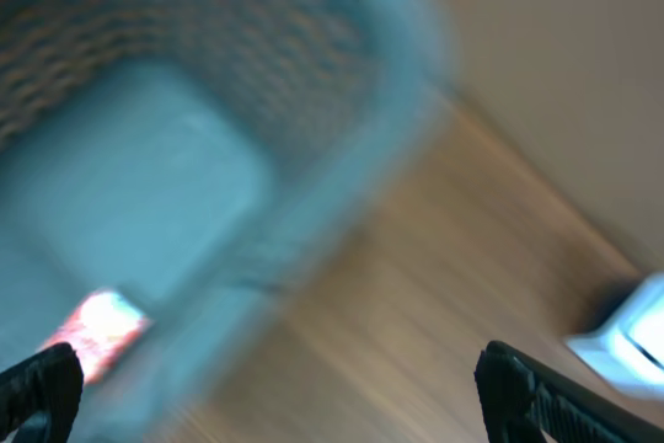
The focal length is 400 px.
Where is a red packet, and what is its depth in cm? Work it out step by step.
Pixel: (106, 324)
Edge pixels: (74, 313), (119, 355)
Span in pixels = √((119 − 74)² + (355 − 313)²) = 62 px
True span ≈ 6.0 cm
Depth = focal length × true span / span in pixels = 400 × 6.0 / 62 = 38.7 cm
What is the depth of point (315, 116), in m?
0.329
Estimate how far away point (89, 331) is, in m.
0.378
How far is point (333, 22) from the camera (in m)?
0.249
